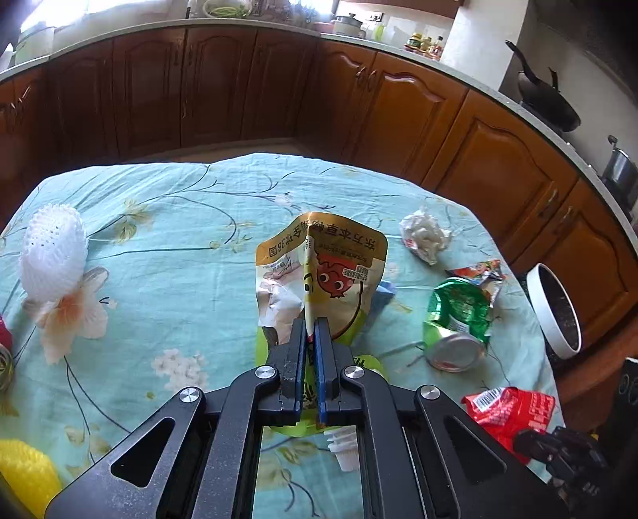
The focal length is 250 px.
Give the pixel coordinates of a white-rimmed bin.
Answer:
[554,311]

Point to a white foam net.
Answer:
[52,252]

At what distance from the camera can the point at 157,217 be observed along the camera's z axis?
0.725 feet

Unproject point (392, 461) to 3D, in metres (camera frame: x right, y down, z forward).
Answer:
(0.020, 0.046, 0.041)

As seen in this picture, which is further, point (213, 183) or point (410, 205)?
point (410, 205)

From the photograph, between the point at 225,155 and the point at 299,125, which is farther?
the point at 299,125

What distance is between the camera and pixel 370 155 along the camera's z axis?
1.011 m

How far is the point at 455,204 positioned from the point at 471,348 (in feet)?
1.176

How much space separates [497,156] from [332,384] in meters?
0.846

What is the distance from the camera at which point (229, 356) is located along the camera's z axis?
0.159 m

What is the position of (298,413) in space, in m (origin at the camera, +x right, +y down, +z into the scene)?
(-0.003, 0.047, 0.067)

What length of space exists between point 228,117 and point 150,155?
0.467m

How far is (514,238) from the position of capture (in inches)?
22.90

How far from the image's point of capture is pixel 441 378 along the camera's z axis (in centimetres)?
17.9

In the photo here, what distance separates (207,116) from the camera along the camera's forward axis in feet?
3.433

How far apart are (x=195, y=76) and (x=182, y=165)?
1005 millimetres

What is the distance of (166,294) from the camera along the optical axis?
17.4cm

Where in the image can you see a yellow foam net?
(24, 475)

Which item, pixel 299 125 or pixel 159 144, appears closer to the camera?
pixel 159 144

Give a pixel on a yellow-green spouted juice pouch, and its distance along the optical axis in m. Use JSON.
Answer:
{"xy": [323, 272], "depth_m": 0.125}

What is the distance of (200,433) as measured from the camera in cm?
5.5
